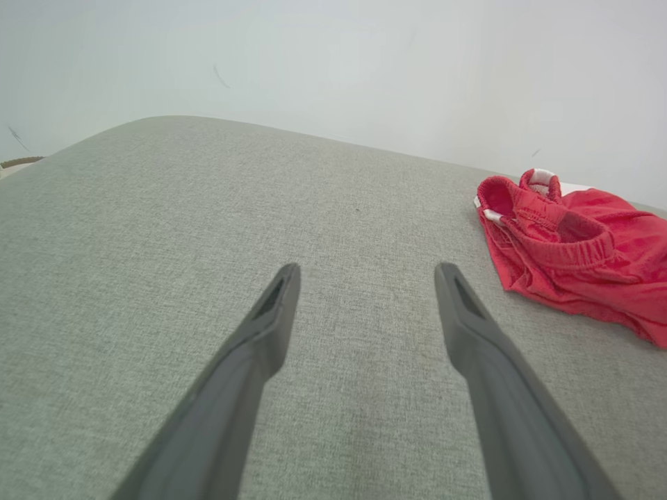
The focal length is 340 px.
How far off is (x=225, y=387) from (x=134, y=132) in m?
0.408

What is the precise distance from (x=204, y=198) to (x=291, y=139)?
163 mm

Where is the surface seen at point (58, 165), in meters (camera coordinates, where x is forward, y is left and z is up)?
(0.313, 0.247, 0.076)

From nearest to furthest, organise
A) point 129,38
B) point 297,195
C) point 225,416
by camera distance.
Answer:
point 225,416 → point 297,195 → point 129,38

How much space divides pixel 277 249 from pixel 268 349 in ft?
0.499

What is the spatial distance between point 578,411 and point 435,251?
126mm

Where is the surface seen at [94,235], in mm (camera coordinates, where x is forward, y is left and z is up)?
(230, 157, 9)

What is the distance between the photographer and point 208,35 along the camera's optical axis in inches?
20.87

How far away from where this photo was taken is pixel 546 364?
0.601 feet

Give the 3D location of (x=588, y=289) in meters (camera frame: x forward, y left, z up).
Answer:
(0.198, -0.159, -0.025)

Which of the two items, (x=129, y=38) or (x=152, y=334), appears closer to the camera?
(x=152, y=334)

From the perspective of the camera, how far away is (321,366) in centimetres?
17.4

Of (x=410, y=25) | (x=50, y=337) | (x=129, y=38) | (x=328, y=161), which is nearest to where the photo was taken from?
(x=50, y=337)

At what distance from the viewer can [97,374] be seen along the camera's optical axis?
164 millimetres

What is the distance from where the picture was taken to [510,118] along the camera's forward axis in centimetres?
53.1

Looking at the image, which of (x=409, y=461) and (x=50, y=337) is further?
(x=50, y=337)

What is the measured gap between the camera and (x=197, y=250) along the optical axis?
22.5cm

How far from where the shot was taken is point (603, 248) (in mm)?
189

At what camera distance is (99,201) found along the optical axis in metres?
0.260

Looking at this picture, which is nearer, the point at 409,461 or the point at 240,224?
the point at 409,461

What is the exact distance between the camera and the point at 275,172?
316 millimetres

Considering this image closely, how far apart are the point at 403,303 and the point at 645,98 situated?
1.972 ft

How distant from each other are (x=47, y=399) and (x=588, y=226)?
305 mm
